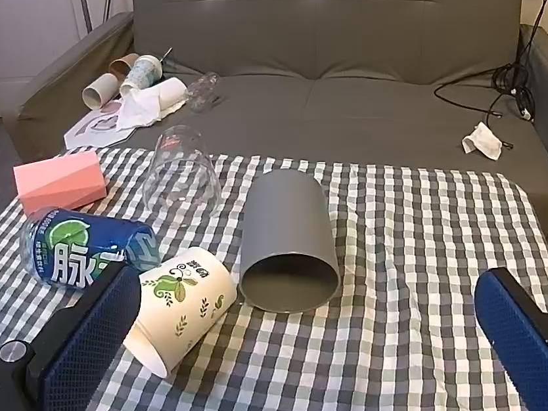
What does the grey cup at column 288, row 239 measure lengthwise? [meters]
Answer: about 0.11 meters
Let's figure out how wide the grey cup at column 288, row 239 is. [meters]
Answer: about 0.06 meters
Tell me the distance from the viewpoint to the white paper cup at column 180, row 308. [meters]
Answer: about 0.23 meters
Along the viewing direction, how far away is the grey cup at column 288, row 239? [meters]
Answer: about 0.26 meters
